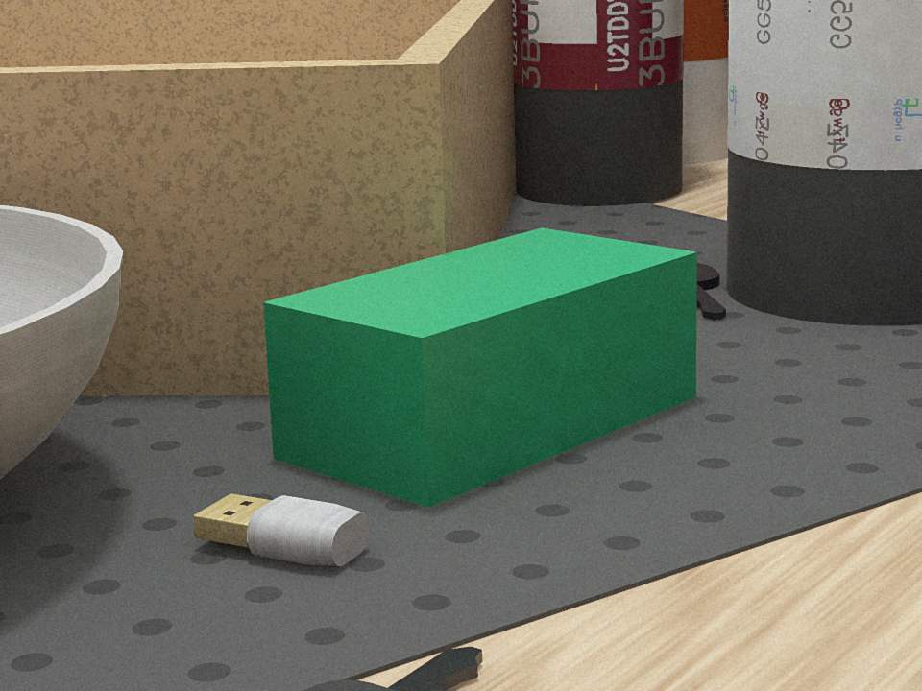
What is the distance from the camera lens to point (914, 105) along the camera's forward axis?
42.2 centimetres

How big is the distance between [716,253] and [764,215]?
7.4 centimetres

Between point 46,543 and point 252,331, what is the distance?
0.305ft

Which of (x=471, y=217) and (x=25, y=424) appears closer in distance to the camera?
(x=25, y=424)

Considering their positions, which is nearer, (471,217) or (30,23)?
(471,217)

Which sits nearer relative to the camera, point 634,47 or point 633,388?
point 633,388

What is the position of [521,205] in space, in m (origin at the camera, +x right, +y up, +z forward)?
(0.021, 0.049, 0.602)

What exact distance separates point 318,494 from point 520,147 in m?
0.299

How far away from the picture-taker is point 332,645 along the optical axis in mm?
270

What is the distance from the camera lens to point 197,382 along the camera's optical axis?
1.307ft

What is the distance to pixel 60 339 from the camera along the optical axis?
28.9cm

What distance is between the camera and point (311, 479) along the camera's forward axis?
34.3cm

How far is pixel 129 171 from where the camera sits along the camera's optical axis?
1.267 feet

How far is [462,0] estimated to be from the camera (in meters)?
0.534

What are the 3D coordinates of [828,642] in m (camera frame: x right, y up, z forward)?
(0.057, -0.046, 0.268)

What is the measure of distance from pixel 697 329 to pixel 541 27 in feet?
0.605

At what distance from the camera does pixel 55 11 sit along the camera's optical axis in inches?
30.37

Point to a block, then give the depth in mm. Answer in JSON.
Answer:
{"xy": [479, 360], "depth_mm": 330}
